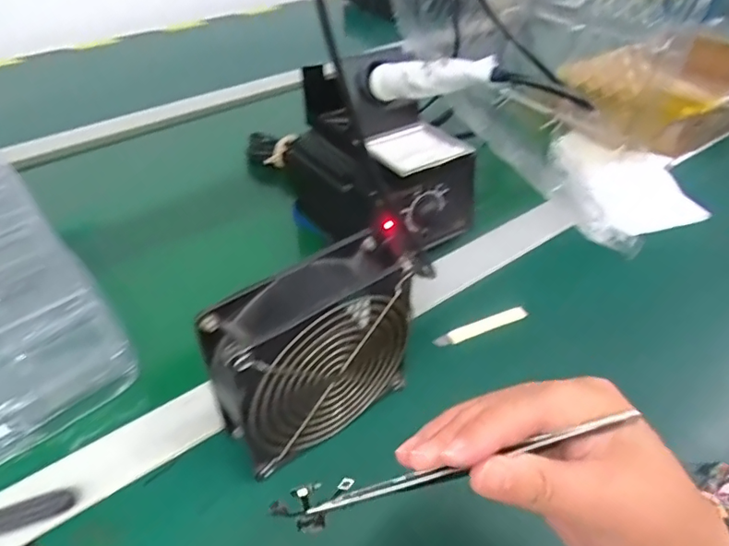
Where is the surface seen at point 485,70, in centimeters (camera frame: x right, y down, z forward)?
(7.3, -12.2, 32.2)

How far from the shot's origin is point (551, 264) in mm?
635

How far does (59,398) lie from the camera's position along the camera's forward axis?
1.170ft

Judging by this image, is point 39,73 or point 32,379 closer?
point 32,379

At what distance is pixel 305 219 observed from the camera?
0.531m

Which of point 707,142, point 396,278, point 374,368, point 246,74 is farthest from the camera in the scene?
point 246,74

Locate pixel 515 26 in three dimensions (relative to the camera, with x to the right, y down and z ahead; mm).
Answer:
(125, -205, 445)

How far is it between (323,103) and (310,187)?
0.268 feet

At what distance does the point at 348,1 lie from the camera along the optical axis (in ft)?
3.567

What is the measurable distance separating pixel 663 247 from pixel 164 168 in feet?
1.819

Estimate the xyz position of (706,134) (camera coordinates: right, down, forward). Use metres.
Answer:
(0.415, -0.168, 0.650)

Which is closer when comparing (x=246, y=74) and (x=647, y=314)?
(x=647, y=314)

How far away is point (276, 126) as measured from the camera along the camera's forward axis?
2.052ft

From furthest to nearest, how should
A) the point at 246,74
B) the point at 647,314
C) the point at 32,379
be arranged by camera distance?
the point at 246,74, the point at 647,314, the point at 32,379

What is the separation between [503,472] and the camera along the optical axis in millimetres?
200

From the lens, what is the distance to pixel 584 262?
23.82 inches

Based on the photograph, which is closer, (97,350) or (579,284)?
(97,350)

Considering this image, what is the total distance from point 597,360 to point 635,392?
0.056 m

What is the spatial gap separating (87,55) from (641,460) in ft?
2.742

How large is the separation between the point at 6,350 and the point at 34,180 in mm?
280

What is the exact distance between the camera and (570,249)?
0.608 m

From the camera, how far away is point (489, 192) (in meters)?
0.657
